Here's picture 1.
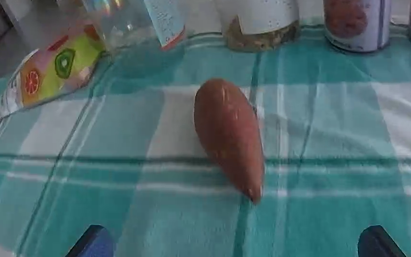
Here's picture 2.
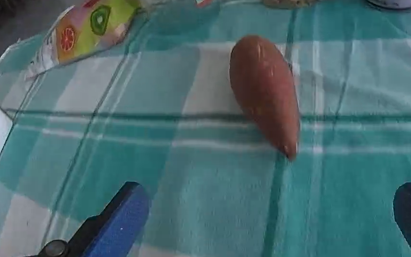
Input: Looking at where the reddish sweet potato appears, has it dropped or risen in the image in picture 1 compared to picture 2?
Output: Dropped.
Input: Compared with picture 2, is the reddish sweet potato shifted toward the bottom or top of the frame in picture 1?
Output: Bottom.
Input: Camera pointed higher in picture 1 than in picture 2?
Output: Yes.
